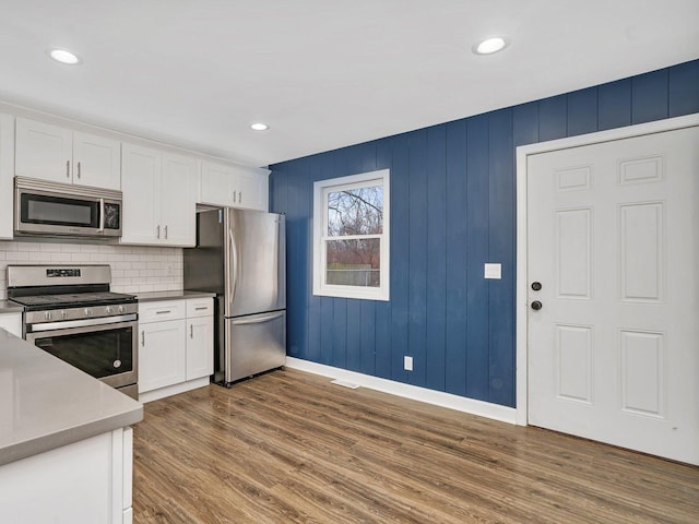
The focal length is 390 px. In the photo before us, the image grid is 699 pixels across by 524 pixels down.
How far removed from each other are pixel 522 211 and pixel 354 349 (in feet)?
6.62

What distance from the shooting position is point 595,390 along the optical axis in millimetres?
2621

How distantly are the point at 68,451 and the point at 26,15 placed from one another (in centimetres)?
213

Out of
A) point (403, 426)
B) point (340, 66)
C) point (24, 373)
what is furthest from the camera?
point (403, 426)

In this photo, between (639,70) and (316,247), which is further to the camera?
(316,247)

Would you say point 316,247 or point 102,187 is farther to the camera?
point 316,247

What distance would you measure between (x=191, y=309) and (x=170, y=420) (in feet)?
3.42

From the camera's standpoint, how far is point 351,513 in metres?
1.88

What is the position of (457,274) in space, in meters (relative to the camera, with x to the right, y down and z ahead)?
(0.88, 0.10, 3.20)

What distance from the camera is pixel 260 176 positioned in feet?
15.2

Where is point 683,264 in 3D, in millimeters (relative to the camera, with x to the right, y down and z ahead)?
(1996, 16, 2336)

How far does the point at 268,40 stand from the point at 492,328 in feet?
8.09

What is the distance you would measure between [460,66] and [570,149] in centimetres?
102

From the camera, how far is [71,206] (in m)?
3.10

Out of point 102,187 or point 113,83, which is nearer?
point 113,83

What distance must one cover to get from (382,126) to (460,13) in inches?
60.1

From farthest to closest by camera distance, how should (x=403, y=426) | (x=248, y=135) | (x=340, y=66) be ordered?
(x=248, y=135) > (x=403, y=426) > (x=340, y=66)

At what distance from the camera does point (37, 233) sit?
2.93 meters

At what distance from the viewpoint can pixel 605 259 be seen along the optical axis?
2.59 m

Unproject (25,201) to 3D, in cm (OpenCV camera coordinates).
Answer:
(-238, -45, 288)

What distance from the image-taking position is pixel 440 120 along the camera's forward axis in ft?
10.6

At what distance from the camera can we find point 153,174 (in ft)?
11.9

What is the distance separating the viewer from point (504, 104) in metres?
2.89
